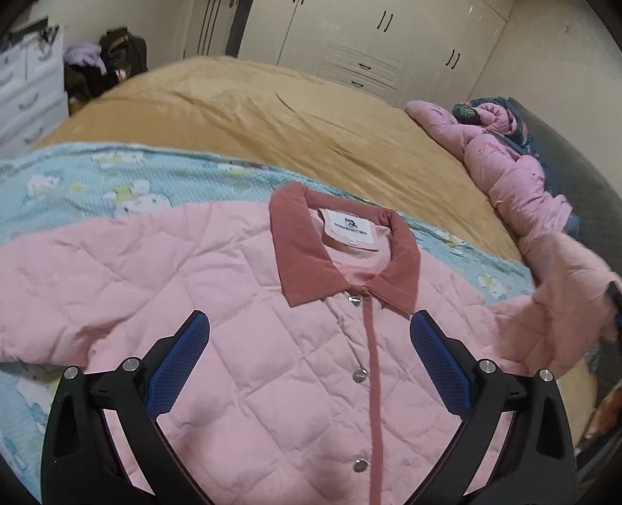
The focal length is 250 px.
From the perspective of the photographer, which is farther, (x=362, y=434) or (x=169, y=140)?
(x=169, y=140)

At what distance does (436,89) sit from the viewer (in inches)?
74.17

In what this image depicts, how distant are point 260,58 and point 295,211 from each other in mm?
2293

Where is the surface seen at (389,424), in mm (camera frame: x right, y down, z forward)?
(81, 178, 199)

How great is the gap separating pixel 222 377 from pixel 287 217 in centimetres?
19.6

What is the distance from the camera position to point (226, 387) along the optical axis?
18.1cm

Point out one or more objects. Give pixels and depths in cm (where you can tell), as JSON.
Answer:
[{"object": "dusty-rose corduroy collar", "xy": [303, 275], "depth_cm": 27.3}, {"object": "light-blue cartoon-print sheet", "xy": [89, 184]}, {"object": "white neck label", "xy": [351, 228], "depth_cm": 35.3}, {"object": "tan bedspread", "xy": [269, 124], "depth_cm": 54.0}]

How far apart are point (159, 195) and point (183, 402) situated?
0.925ft

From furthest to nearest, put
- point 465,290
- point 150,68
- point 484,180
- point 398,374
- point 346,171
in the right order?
point 150,68, point 484,180, point 346,171, point 465,290, point 398,374

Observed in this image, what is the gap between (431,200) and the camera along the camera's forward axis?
0.567m

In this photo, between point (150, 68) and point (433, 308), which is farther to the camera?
point (150, 68)

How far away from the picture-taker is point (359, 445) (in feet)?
0.584

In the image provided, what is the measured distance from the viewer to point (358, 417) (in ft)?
0.653

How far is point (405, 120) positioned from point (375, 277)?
47.98 inches

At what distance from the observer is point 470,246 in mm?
484

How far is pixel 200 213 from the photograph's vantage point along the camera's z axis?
0.896 ft

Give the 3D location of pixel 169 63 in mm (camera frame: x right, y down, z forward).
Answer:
(-1662, -2214, 1883)

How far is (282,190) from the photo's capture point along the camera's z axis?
327 mm
